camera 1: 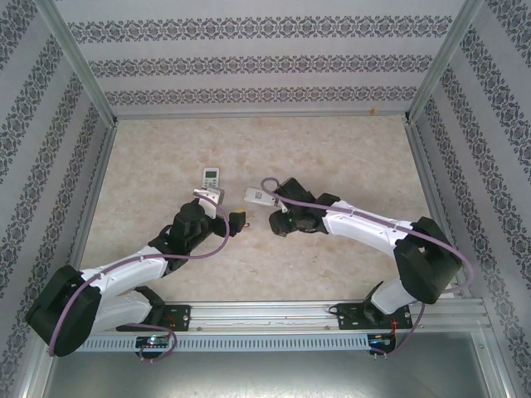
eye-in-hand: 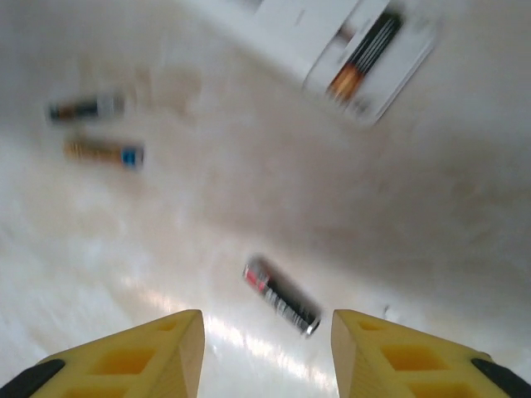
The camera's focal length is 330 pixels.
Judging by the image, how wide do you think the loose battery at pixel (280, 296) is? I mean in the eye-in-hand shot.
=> 1.6 cm
